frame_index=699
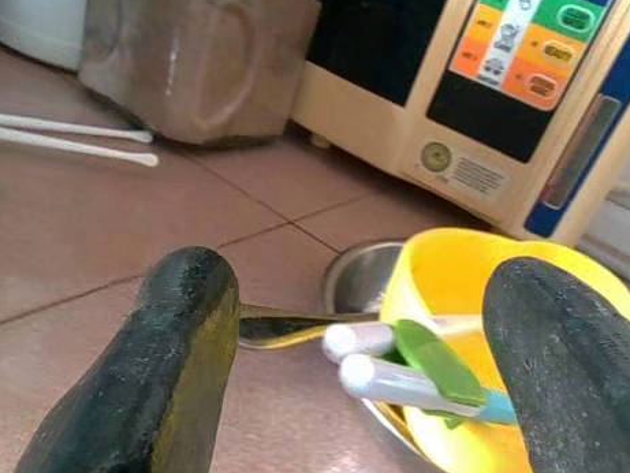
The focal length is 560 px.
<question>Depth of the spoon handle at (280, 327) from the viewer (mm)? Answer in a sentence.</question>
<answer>The distance between the camera and the spoon handle at (280, 327) comes out to 159 mm.</answer>
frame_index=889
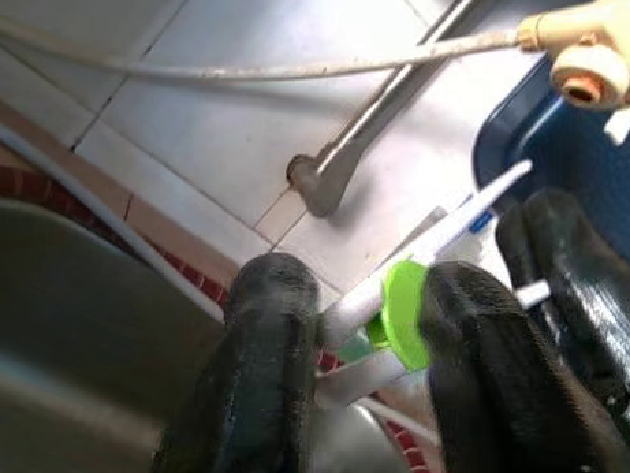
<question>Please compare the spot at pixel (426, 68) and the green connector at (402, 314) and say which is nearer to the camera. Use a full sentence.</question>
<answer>Of the green connector at (402, 314) and the spot at pixel (426, 68), the one nearer the lens is the green connector at (402, 314).</answer>
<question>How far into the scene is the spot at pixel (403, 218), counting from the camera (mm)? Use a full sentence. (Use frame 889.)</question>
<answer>The spot at pixel (403, 218) lies at roughly 558 mm from the camera.</answer>
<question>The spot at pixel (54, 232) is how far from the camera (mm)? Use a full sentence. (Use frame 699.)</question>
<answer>Looking through the camera, the spot at pixel (54, 232) is about 239 mm away.</answer>
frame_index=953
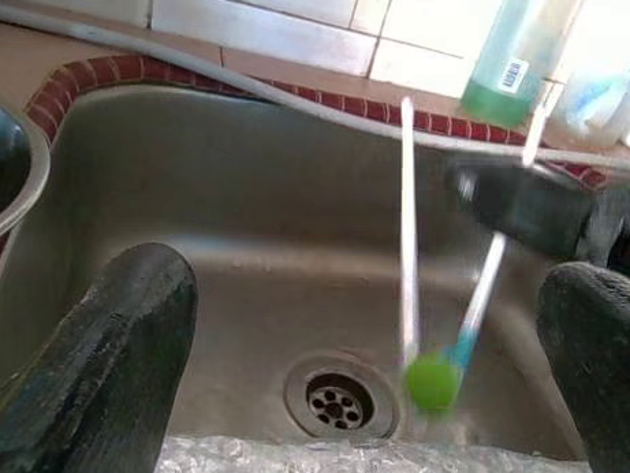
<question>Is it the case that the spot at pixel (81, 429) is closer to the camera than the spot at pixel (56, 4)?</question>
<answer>yes</answer>
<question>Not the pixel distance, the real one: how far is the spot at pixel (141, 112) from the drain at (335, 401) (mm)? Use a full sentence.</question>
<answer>The spot at pixel (141, 112) and the drain at (335, 401) are 247 mm apart.</answer>
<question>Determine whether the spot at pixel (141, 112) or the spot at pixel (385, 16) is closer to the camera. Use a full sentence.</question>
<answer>For the spot at pixel (141, 112) versus the spot at pixel (385, 16), closer to the camera is the spot at pixel (141, 112).</answer>
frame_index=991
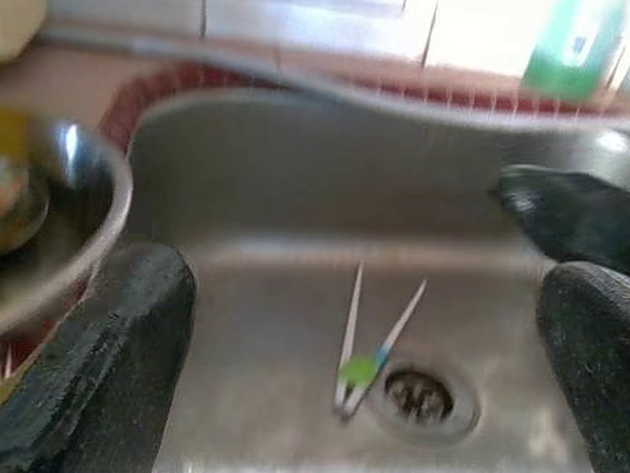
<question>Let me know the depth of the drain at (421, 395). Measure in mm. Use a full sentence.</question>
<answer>The z-distance from the camera to the drain at (421, 395) is 392 mm.</answer>
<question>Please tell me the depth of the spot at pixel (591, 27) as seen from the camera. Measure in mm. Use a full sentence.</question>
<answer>The range from the camera to the spot at pixel (591, 27) is 436 mm.</answer>
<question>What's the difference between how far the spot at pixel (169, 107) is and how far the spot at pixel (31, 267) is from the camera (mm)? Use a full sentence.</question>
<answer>The distance from the camera to the spot at pixel (169, 107) exceeds that to the spot at pixel (31, 267) by 179 mm.</answer>
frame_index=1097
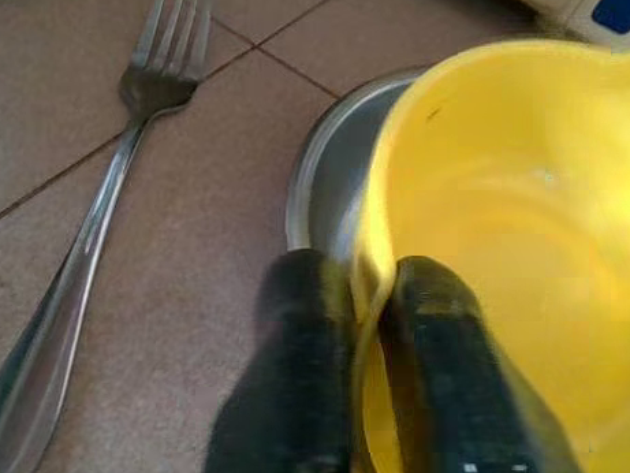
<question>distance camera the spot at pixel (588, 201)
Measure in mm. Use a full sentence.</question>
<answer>The picture puts the spot at pixel (588, 201) at a depth of 163 mm.</answer>
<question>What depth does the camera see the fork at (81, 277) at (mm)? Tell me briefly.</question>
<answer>The camera depth at the fork at (81, 277) is 146 mm.</answer>
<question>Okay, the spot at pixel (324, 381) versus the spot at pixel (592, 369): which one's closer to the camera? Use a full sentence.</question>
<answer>Of the two, the spot at pixel (324, 381) and the spot at pixel (592, 369), the one nearest the camera is the spot at pixel (324, 381).</answer>
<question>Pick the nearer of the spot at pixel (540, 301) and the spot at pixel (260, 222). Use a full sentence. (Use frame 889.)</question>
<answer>Looking at the spot at pixel (540, 301) and the spot at pixel (260, 222), what sits nearer the lens is the spot at pixel (540, 301).</answer>
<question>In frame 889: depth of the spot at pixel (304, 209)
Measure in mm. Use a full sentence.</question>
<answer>The spot at pixel (304, 209) lies at roughly 528 mm from the camera.</answer>
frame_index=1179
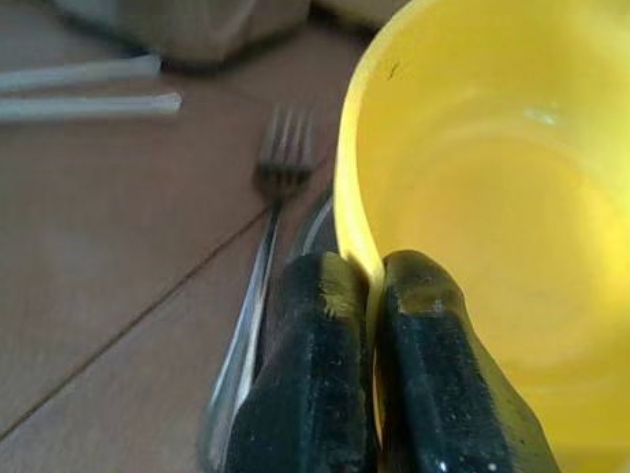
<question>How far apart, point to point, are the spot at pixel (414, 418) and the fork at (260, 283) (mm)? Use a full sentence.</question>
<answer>In the real scene, the spot at pixel (414, 418) and the fork at (260, 283) are separated by 137 mm, point to point.</answer>
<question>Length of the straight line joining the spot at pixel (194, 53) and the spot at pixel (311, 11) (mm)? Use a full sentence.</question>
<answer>A string stretched from the spot at pixel (194, 53) to the spot at pixel (311, 11) would measure 99 mm.</answer>
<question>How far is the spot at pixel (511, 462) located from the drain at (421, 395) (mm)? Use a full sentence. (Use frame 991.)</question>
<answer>The spot at pixel (511, 462) and the drain at (421, 395) are 74 mm apart.</answer>
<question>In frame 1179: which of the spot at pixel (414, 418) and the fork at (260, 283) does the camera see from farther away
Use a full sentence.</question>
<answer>Between the fork at (260, 283) and the spot at pixel (414, 418), the one that lies farther from the camera is the fork at (260, 283).</answer>
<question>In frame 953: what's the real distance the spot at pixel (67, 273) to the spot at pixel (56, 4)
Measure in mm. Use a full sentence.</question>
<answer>Going straight from the spot at pixel (67, 273) to the spot at pixel (56, 4) covers 220 mm.</answer>
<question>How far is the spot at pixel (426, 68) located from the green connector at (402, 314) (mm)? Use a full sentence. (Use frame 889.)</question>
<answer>A straight line from the spot at pixel (426, 68) to the green connector at (402, 314) would be 410 mm long.</answer>
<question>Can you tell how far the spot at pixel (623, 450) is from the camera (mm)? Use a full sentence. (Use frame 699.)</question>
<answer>From where the picture was taken, the spot at pixel (623, 450) is about 60 mm away.</answer>
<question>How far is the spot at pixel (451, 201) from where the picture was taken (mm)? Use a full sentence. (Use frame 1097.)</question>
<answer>Looking through the camera, the spot at pixel (451, 201) is about 158 mm away.</answer>
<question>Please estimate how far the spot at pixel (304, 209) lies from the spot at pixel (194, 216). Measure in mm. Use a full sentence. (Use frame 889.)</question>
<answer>The vector from the spot at pixel (304, 209) to the spot at pixel (194, 216) has a length of 102 mm.</answer>
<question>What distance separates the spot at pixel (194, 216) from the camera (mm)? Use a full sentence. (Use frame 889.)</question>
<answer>The camera depth at the spot at pixel (194, 216) is 504 mm.</answer>
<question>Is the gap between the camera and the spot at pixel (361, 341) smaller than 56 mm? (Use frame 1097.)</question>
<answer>no</answer>
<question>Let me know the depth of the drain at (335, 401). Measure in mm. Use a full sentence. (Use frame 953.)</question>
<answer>Measured from the camera, the drain at (335, 401) is 404 mm away.</answer>
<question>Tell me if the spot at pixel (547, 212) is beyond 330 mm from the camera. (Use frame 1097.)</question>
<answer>no</answer>
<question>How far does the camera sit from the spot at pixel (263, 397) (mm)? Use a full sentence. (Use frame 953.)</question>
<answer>By my estimate, the spot at pixel (263, 397) is 383 mm from the camera.</answer>
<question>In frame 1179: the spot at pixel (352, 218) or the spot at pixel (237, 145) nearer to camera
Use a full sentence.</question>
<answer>Weighing the spot at pixel (352, 218) against the spot at pixel (237, 145) for camera distance, the nearer is the spot at pixel (352, 218).</answer>
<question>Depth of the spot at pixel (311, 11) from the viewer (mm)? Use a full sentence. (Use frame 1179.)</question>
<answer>The distance from the camera to the spot at pixel (311, 11) is 345 mm.</answer>
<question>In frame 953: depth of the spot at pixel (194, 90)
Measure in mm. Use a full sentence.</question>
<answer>The spot at pixel (194, 90) is at a depth of 398 mm.</answer>
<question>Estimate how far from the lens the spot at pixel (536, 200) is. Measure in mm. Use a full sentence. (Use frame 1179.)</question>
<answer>Along the camera's viewing axis, the spot at pixel (536, 200) is 165 mm out.</answer>
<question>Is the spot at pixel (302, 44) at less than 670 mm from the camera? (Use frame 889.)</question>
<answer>yes</answer>
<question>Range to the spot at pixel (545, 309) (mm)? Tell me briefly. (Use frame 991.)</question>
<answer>The spot at pixel (545, 309) sits 100 mm from the camera.</answer>
